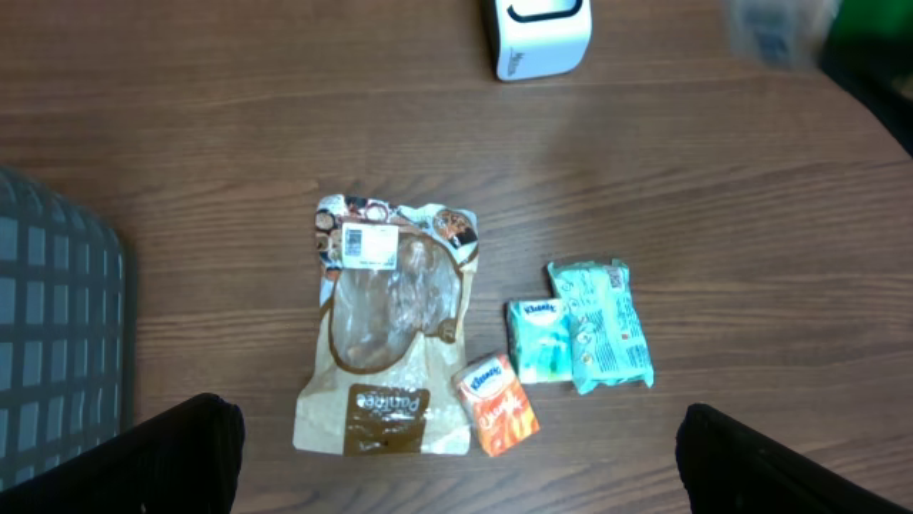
To face the white barcode scanner at x=539, y=29 head-on, the hand should translate 7.3 cm right and 7.5 cm up.
The gripper's remaining advance to be level with the barcode label at x=368, y=240 is 30.4 cm.
The side of the gripper that the barcode label at x=368, y=240 is on is the left.
Aligning the TCP with the grey gridded basket at x=64, y=340 requires a shift to the left.
